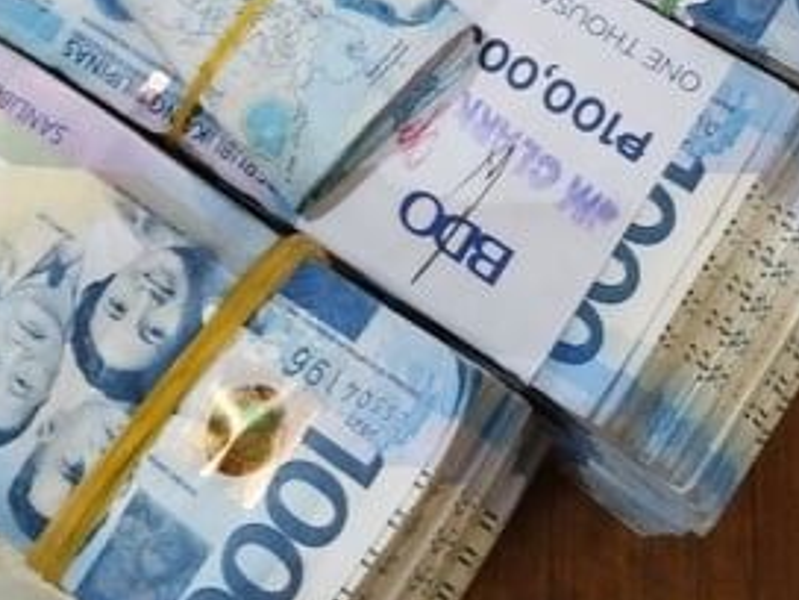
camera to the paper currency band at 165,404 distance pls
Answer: The paper currency band at 165,404 appears at a camera distance of 48.0 cm.
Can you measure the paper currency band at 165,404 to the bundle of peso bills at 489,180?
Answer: distance from the paper currency band at 165,404 to the bundle of peso bills at 489,180 is roughly 6.1 cm
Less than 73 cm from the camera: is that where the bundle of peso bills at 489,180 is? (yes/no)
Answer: Yes.
